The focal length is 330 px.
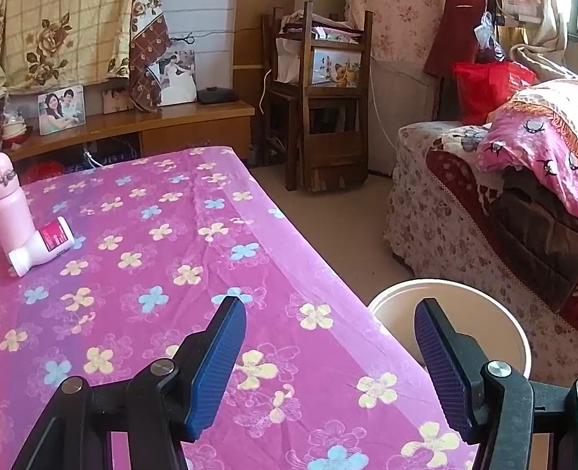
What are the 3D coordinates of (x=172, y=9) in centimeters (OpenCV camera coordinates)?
(-63.0, -111.9, 130.4)

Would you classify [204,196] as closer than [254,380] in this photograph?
No

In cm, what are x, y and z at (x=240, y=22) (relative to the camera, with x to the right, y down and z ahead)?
(-29.4, -112.6, 148.4)

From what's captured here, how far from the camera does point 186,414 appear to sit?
6.8 centimetres

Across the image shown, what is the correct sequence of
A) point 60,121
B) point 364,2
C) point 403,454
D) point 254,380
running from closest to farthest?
point 403,454
point 254,380
point 60,121
point 364,2

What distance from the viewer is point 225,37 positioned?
1501 mm

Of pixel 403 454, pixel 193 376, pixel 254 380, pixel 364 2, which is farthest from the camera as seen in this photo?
pixel 364 2

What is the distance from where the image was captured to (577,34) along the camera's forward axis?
892 millimetres

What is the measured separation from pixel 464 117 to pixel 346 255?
653mm

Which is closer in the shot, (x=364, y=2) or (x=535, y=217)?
(x=535, y=217)

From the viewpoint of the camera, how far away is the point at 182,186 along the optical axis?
60.8 centimetres

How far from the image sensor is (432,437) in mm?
215

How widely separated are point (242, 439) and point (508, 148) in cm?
68.5

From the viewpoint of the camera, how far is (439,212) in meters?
0.84

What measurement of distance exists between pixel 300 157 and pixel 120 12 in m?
1.11

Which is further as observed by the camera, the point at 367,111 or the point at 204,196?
the point at 367,111

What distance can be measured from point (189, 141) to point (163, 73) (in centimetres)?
43.6

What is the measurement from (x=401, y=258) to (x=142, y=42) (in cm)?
141.3

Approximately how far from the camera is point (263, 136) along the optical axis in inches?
71.12

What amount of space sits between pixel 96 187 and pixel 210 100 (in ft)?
3.56

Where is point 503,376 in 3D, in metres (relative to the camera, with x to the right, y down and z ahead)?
(0.053, 0.037, 0.065)

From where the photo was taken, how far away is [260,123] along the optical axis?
1770 millimetres

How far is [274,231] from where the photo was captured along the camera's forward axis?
0.48 metres
